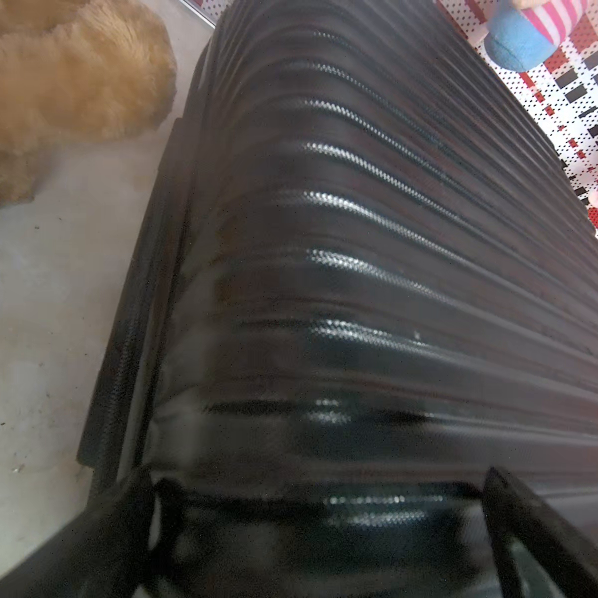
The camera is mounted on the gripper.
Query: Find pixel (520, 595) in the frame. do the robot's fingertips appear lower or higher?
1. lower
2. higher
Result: 2
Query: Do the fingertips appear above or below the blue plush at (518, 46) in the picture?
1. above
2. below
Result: 2
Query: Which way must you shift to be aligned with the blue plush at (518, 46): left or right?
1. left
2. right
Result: 2
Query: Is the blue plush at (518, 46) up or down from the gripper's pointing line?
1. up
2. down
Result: 1
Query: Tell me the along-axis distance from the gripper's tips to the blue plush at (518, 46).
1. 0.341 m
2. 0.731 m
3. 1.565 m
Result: 1
